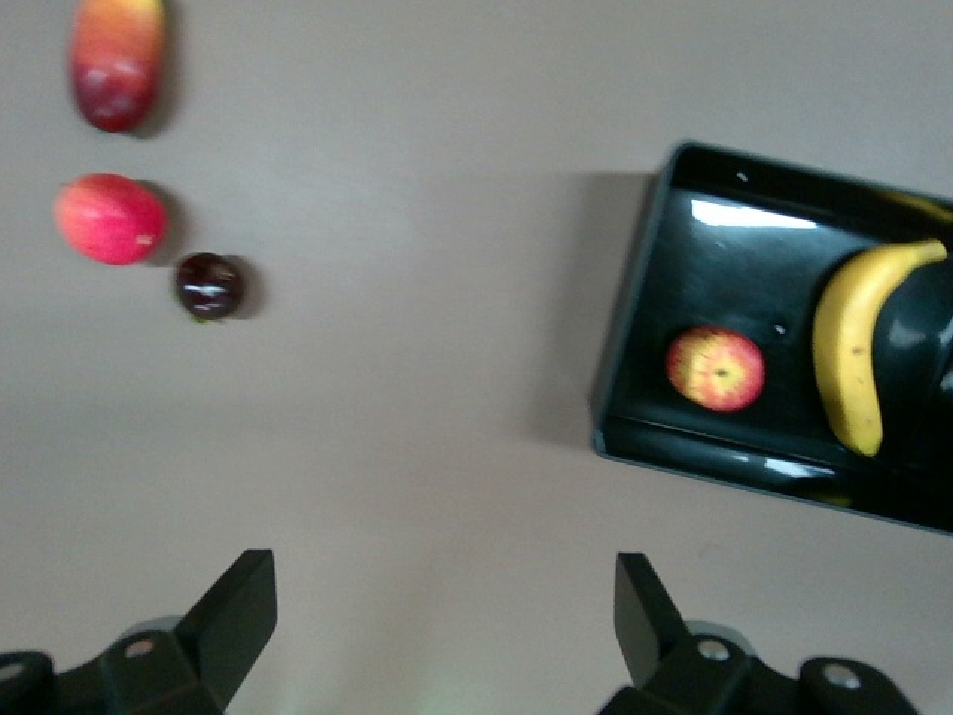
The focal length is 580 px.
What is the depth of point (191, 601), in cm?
62.1
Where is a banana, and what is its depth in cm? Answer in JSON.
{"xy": [850, 350], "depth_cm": 48.2}
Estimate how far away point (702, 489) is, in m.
0.560
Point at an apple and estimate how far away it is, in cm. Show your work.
Pixel: (714, 370)
Edges: (666, 369), (764, 369)
Size in the image = 764 - 666 = 98 px
True size ≈ 7.7 cm
Distance = focal length * true size / size in the image = 580 * 7.7 / 98 = 45.6 cm
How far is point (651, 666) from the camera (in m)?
0.114
